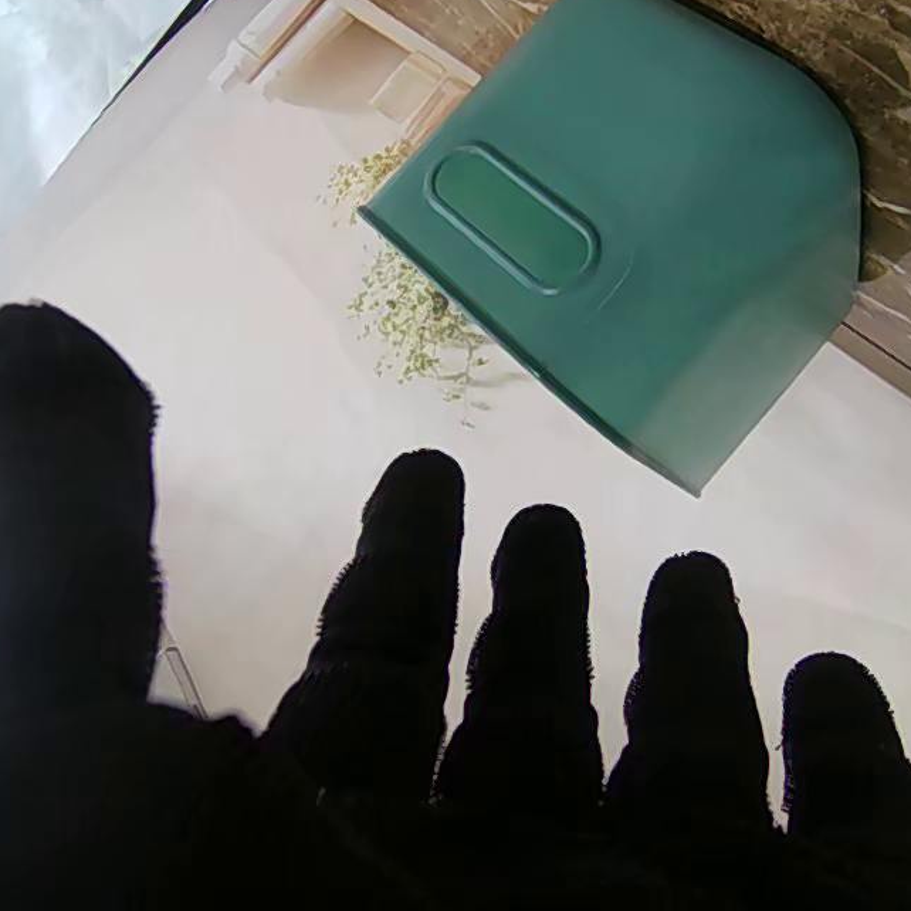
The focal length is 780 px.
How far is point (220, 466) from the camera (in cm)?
84.9
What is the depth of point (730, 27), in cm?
29.6
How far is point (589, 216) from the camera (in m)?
0.281
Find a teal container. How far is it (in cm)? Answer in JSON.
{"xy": [625, 203], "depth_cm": 27.8}
